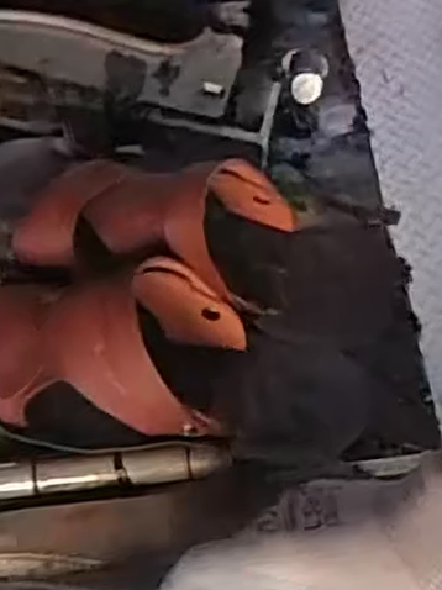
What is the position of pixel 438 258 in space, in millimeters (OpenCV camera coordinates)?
(402, -66, 1576)

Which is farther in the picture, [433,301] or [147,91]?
[433,301]

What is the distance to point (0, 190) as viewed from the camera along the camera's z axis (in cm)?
55.9

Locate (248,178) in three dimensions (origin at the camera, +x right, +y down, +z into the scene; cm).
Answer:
(1.6, -6.8, 50.9)

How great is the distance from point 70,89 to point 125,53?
53mm

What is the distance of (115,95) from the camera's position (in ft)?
2.13

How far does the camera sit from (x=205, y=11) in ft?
3.04

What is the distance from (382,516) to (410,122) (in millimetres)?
1510

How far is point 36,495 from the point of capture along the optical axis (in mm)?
461

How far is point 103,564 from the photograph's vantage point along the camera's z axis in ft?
1.45

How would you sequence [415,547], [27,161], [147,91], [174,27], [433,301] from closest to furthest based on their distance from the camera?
[415,547] → [27,161] → [147,91] → [174,27] → [433,301]

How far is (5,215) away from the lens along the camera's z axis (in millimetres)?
546

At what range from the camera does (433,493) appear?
36.6 centimetres

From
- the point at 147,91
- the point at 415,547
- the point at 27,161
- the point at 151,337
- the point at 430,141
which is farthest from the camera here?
the point at 430,141

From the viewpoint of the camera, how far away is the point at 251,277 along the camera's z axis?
0.55 metres

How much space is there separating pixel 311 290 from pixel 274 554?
0.758 feet

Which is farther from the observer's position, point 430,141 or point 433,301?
point 430,141

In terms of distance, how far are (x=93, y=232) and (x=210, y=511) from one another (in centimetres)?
17.4

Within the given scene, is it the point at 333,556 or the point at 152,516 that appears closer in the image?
the point at 333,556

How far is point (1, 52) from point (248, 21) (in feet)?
1.12

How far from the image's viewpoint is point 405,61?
1879 mm

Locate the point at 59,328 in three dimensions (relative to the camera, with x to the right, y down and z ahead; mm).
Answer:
(-87, 19, 462)

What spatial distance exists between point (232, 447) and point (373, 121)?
55.85 inches
